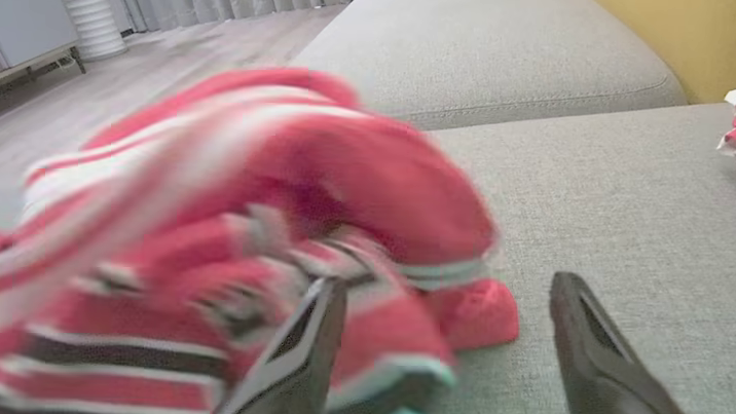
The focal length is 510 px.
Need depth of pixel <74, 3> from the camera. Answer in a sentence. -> It's 120.3 inches away.
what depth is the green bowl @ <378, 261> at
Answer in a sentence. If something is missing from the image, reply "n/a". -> n/a
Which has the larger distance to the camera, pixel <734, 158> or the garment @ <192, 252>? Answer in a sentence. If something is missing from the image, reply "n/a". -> Pixel <734, 158> is the more distant one.
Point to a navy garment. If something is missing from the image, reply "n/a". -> n/a
